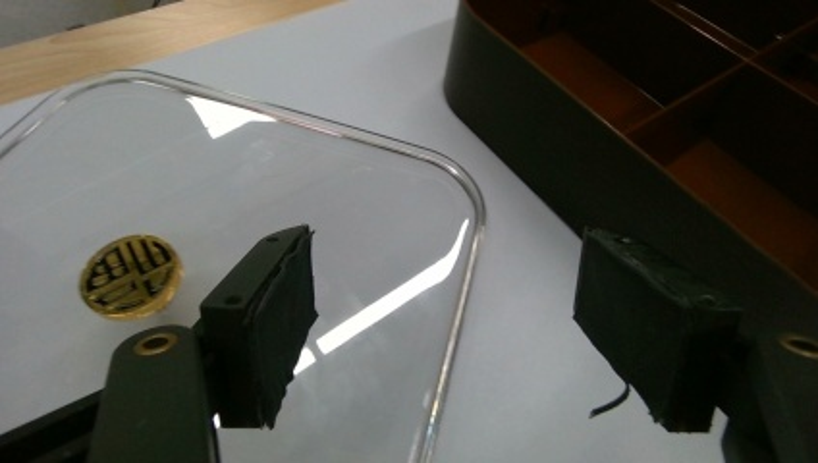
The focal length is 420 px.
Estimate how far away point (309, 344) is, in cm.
17.9
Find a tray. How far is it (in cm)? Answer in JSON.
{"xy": [581, 145], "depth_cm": 19.5}
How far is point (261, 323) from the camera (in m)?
0.07
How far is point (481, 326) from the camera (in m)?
0.19
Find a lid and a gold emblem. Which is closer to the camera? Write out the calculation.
Lid: pixel (292, 163), depth ≈ 23.0 cm
Gold emblem: pixel (130, 276), depth ≈ 15.3 cm
Compare the depths: 15.3 < 23.0
Closer: gold emblem
